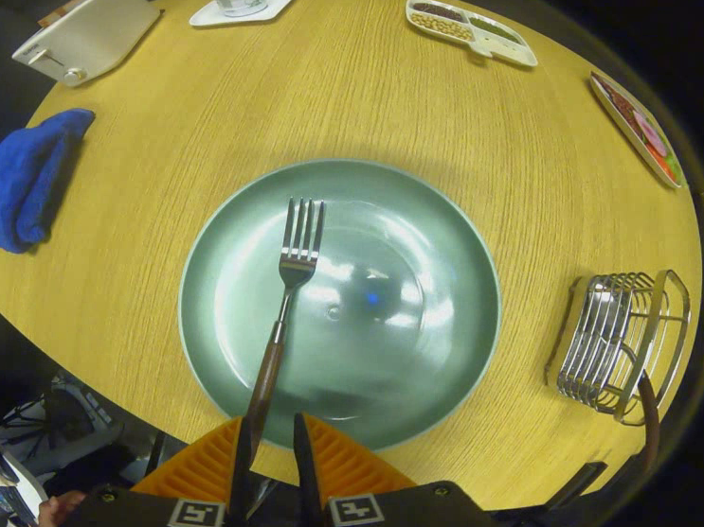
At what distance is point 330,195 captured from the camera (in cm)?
21.2

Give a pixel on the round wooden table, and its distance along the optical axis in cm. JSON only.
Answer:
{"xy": [244, 116], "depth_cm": 23.3}

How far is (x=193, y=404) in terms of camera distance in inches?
7.81

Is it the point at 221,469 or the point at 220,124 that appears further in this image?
the point at 220,124

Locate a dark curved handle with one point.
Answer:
(648, 405)

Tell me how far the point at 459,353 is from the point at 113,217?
317 millimetres

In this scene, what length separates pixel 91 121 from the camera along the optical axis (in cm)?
23.8

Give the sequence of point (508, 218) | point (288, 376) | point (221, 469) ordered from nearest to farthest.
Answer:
point (221, 469), point (288, 376), point (508, 218)

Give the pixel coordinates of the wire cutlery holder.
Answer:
[616,342]

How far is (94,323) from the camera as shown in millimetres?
207

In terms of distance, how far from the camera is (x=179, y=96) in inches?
9.47

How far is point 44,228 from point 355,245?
1.062 feet

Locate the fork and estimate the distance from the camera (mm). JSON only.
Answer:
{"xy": [297, 271], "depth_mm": 204}

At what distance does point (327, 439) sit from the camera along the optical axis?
113 millimetres

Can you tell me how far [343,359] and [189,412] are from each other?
0.138m

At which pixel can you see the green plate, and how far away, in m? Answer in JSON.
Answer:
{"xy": [443, 230], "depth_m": 0.206}

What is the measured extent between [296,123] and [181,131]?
0.109 m

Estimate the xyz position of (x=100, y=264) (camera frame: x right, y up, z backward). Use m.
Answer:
(-0.226, 0.006, -0.217)

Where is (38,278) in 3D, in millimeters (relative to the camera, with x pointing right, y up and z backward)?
(-346, -6, -216)

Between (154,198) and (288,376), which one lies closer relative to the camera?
(288,376)

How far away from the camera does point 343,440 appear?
112 mm

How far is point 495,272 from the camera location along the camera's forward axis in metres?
0.183
